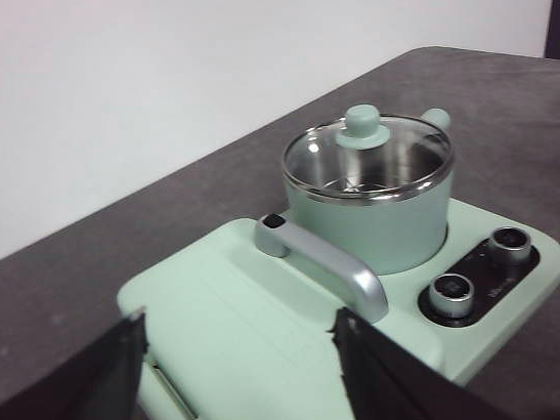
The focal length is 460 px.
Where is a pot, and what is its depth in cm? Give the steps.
Location: (372, 199)
Edges: (286, 184), (450, 193)
Apparent span = √((450 − 286)² + (193 − 184)²) = 164 px
True span ≈ 14.4 cm
Distance from the camera = focal length × true span / apparent span = 460 × 14.4 / 164 = 40.4 cm
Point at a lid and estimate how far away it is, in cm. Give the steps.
Location: (365, 158)
Edges: (284, 154), (453, 154)
Apparent span = 453 − 284 = 169 px
True span ≈ 15.3 cm
Distance from the camera = focal length × true span / apparent span = 460 × 15.3 / 169 = 41.6 cm
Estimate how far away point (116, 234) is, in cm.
67.6
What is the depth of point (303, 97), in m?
0.927
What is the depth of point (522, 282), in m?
0.391
